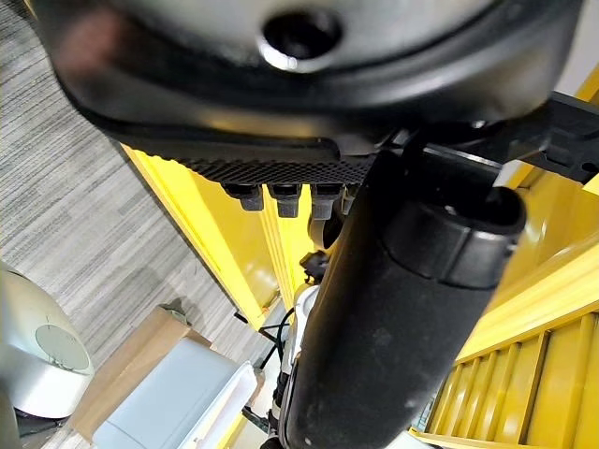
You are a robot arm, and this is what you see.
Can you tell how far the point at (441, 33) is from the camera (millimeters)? 40 mm.
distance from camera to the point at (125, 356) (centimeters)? 109.2 cm.
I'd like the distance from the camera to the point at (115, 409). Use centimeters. 95.2 cm.
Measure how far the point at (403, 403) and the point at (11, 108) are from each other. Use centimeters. 95.7 cm.
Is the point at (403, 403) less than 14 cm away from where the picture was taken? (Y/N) Y.
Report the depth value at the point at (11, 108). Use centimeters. 61.9 cm.
